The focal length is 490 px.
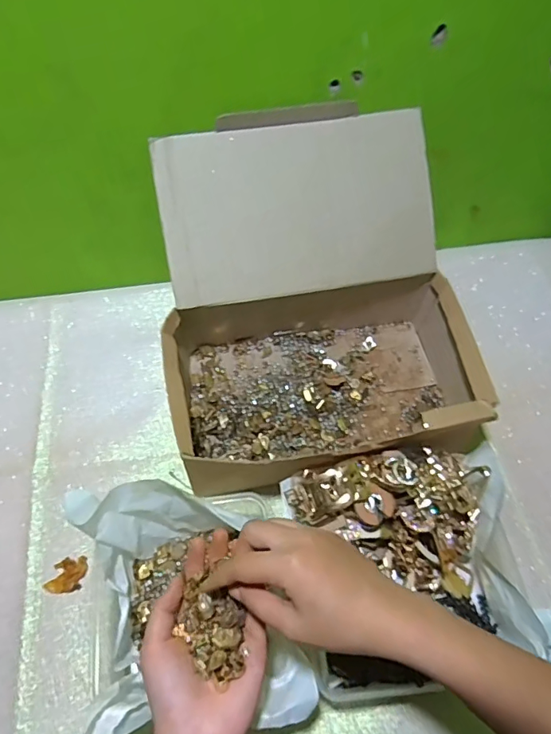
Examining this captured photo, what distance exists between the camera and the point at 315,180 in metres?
0.58

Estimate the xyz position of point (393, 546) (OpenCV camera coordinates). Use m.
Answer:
(0.116, 0.177, 0.480)

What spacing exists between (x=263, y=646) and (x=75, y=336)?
0.47m

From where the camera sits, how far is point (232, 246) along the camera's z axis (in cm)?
58.0

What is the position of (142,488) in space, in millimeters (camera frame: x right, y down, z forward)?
(-120, 109, 438)

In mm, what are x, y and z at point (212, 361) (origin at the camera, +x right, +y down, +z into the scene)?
(-82, -7, 637)

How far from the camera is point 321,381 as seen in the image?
60.9cm

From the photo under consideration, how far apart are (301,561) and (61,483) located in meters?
0.35

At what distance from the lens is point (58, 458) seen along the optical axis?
1.861 ft

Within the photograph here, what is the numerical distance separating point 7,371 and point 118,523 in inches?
12.10

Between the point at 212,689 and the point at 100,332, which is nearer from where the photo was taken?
the point at 212,689

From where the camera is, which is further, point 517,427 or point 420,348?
point 420,348

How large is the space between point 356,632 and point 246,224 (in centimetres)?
44.7

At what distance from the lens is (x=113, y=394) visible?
621 mm

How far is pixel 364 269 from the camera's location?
608 millimetres

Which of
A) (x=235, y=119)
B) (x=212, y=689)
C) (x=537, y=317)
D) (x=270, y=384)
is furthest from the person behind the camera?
(x=537, y=317)

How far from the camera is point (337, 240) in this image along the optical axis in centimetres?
60.2

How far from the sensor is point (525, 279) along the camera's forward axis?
703 mm

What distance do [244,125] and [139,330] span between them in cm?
29.4

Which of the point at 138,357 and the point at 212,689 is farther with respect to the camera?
the point at 138,357

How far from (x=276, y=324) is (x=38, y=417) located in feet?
1.05

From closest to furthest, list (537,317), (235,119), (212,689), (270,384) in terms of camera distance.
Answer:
(212,689), (235,119), (270,384), (537,317)

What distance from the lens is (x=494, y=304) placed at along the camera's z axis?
69.4cm
